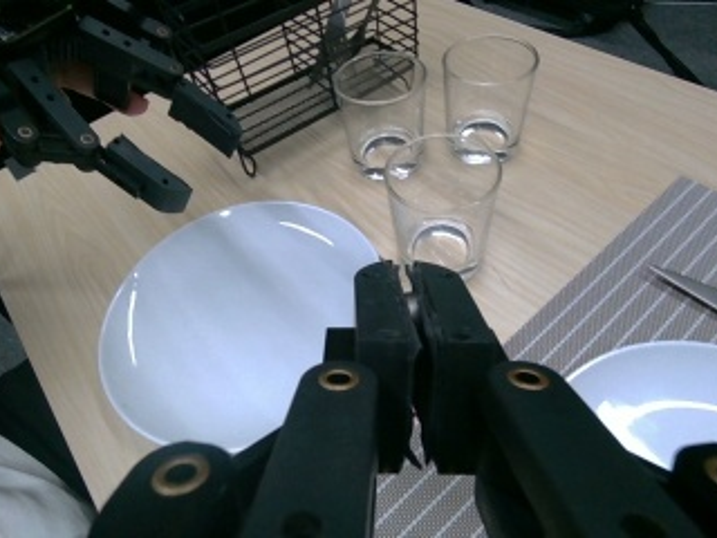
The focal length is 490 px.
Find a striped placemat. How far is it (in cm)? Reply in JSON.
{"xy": [697, 234], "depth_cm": 35.7}
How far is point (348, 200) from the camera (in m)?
0.42
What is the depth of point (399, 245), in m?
0.35
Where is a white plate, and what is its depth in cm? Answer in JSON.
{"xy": [229, 299], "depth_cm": 36.5}
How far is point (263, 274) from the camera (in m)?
0.38
